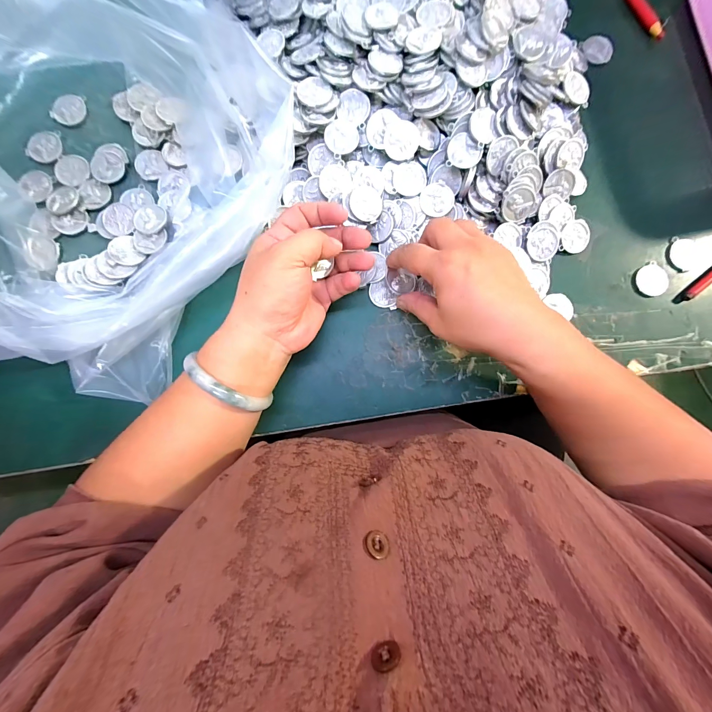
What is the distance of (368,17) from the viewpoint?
273mm

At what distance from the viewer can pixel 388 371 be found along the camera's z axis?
0.961ft

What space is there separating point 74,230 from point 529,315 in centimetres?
38.8

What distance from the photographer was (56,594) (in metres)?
0.16

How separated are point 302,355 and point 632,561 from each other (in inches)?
9.69

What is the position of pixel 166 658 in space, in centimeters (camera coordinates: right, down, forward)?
(-7.3, 11.7, 12.6)

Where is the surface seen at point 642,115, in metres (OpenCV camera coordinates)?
(0.291, -0.245, 0.330)

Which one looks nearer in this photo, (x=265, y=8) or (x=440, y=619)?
(x=440, y=619)

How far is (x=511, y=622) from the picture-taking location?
13.9cm

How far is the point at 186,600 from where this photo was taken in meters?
0.14

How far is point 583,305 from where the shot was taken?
1.003 ft

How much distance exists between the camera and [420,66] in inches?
10.72

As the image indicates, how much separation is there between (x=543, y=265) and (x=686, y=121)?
225mm

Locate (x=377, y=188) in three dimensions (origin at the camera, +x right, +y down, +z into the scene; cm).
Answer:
(2.0, -15.0, 29.0)

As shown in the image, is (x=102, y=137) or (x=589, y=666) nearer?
(x=589, y=666)

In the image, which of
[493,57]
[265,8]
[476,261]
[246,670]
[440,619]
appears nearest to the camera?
[246,670]

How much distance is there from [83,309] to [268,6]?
1.045 ft

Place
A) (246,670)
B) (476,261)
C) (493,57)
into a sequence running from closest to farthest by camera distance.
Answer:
1. (246,670)
2. (476,261)
3. (493,57)

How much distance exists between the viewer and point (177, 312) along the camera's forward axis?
11.20 inches

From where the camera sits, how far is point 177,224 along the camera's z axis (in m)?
0.29

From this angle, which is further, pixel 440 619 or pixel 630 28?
pixel 630 28

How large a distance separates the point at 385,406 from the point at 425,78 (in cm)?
27.8

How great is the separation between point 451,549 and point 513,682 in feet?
0.16
